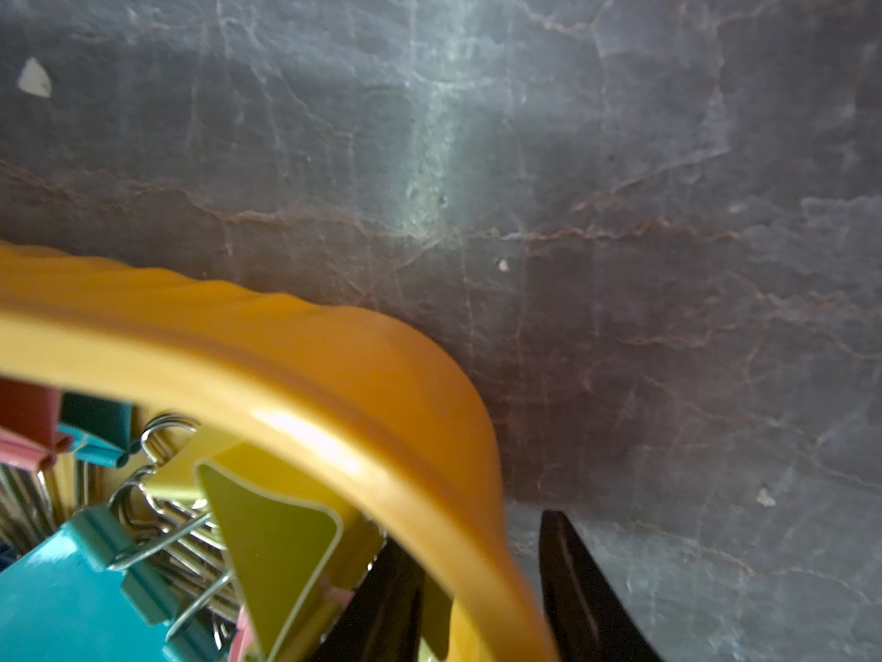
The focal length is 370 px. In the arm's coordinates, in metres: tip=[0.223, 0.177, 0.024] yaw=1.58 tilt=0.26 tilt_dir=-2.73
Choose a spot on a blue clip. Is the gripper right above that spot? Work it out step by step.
Blue clip: pixel (96, 421)
Going straight down, the gripper lands at: (486, 493)
Offset right in the picture ~ -0.107 m
Offset up in the picture ~ 0.024 m
Picture right, in the arm's axes = (cos(yaw), sin(yaw)) = (cos(1.58), sin(1.58)) = (-0.009, 1.000)
Picture up, in the arm's axes = (-sin(yaw), cos(yaw)) = (-1.000, -0.009)
Move = offset right * picture right + offset up * picture up = -0.107 * (-0.009, 1.000) + 0.024 * (-1.000, -0.009) = (-0.023, -0.107) m
New position = tip + move = (0.223, 0.177) + (-0.023, -0.107) = (0.200, 0.070) m
Length of the move = sqrt((-0.023)**2 + (-0.107)**2) = 0.109 m
Lined up (within 0.02 m)? 0.109 >= 0.02, so no
